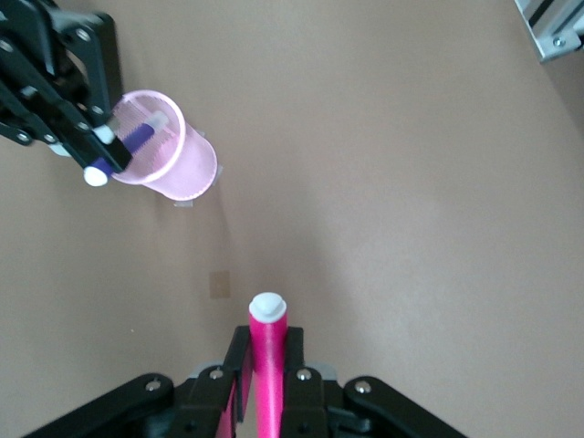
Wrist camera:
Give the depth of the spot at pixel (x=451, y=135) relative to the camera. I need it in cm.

38.3

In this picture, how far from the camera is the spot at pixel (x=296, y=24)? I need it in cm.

42.4

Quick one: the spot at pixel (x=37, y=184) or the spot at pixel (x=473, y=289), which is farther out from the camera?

spot at pixel (x=37, y=184)

